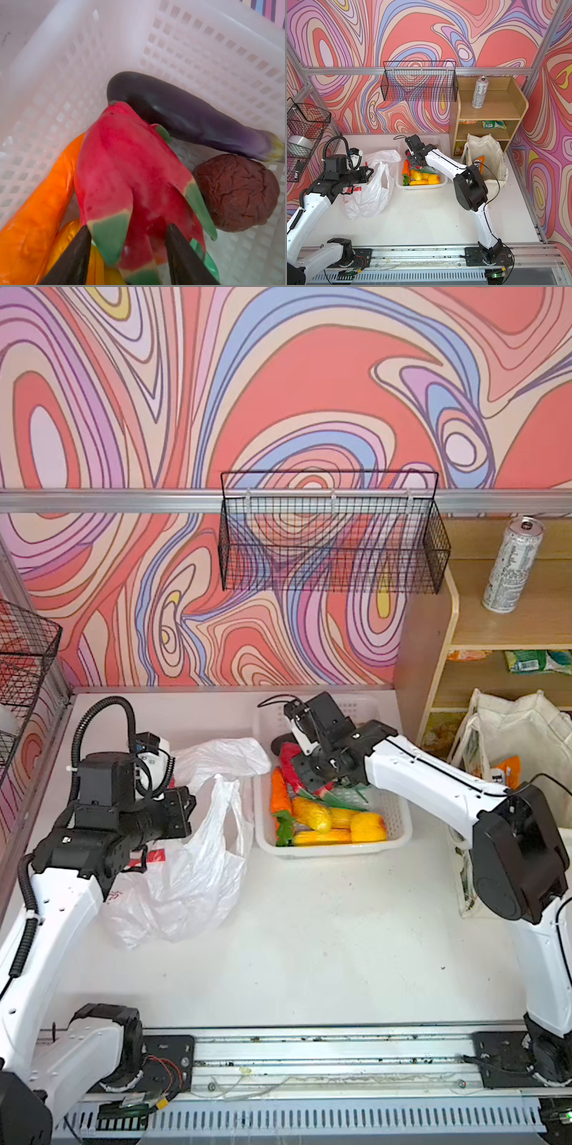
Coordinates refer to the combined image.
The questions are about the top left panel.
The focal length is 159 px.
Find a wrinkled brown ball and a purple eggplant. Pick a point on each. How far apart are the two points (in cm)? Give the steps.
Wrinkled brown ball: pixel (235, 192), depth ≈ 13.5 cm
Purple eggplant: pixel (188, 116), depth ≈ 14.5 cm
Offset across the image ≈ 7.2 cm
Depth offset = 14.5 - 13.5 = 1.0 cm
Total distance = sqrt(offset across the image^2 + depth offset^2) = sqrt(7.2^2 + 1.0^2) = 7.3 cm
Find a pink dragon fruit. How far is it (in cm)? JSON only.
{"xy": [122, 173], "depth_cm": 9.0}
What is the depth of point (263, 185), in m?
0.137
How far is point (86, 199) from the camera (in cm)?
8.8
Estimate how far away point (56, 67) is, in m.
0.108
